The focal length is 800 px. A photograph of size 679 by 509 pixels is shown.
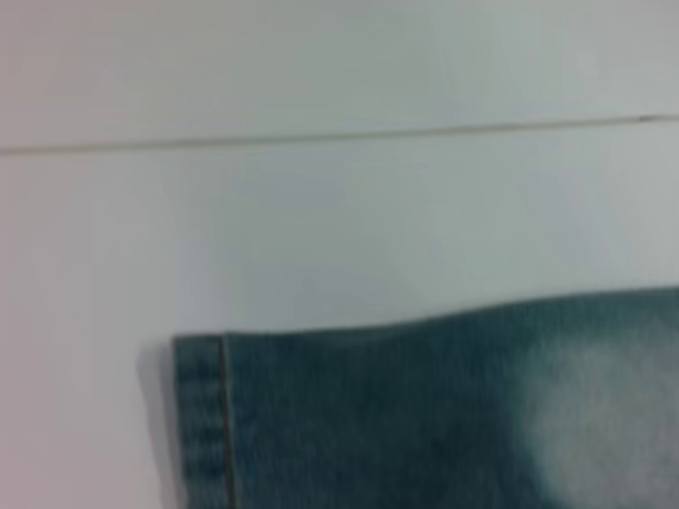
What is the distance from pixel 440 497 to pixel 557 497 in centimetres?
4.2

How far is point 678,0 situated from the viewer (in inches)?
23.02

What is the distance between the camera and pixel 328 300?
302 mm

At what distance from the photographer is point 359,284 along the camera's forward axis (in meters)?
0.31

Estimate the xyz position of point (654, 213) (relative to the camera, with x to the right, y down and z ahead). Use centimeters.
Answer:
(15.6, -2.0, 40.1)

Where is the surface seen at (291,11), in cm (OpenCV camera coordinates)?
(-2.6, -13.0, 42.8)

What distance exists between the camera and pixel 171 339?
0.27m

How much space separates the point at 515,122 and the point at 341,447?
0.23m

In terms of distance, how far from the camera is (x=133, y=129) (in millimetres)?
333

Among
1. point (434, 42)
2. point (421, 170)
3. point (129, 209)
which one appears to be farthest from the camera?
point (434, 42)

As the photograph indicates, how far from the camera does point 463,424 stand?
27.7cm

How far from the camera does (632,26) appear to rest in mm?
534

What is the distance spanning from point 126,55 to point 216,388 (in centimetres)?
17.9

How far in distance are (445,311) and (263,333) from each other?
7.7 centimetres

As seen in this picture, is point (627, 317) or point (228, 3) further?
point (228, 3)

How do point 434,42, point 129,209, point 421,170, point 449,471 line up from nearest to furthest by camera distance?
point 449,471 → point 129,209 → point 421,170 → point 434,42

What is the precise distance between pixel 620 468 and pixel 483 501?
58 mm

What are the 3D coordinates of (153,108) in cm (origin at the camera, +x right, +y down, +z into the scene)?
(-8.0, -6.3, 34.5)

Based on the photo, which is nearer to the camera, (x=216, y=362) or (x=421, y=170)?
(x=216, y=362)

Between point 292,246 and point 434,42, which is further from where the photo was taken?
point 434,42

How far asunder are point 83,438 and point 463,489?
0.12 m

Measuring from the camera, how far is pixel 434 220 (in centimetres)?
35.0

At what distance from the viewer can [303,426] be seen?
0.849 ft
